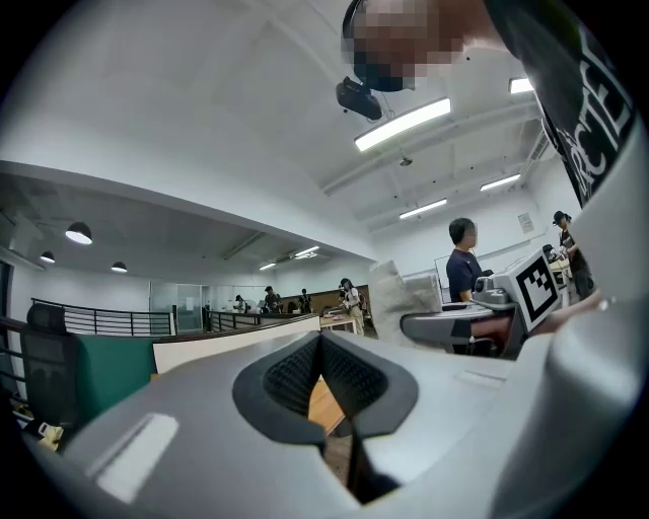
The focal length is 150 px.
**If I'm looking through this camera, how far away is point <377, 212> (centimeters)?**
387.7 cm.

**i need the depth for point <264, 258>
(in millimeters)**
5205 mm.

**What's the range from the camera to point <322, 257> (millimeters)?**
5091 mm.

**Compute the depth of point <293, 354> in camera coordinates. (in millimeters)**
75 mm.

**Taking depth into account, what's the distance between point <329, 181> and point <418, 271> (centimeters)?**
351.5 cm.

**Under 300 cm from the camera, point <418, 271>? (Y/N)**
N.

